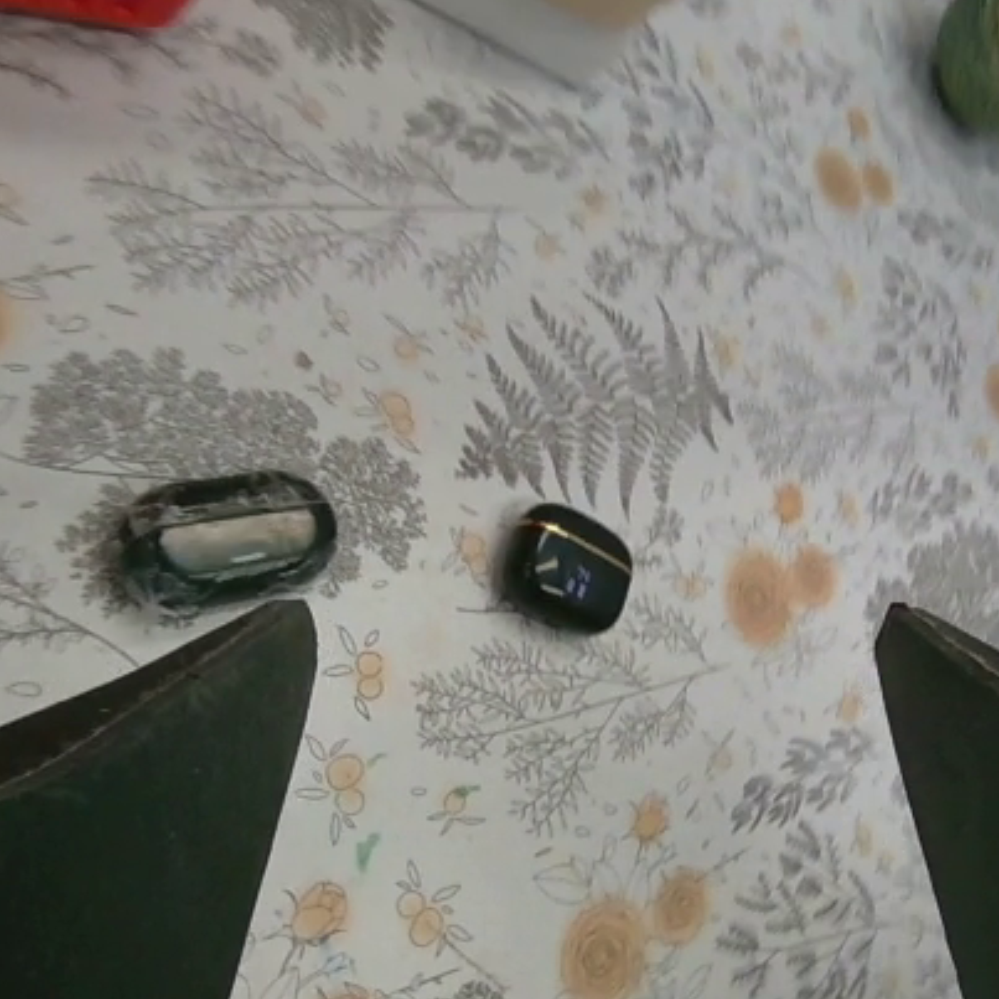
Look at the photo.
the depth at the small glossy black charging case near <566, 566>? ~36.7 cm
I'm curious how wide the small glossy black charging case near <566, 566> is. ~5.3 cm
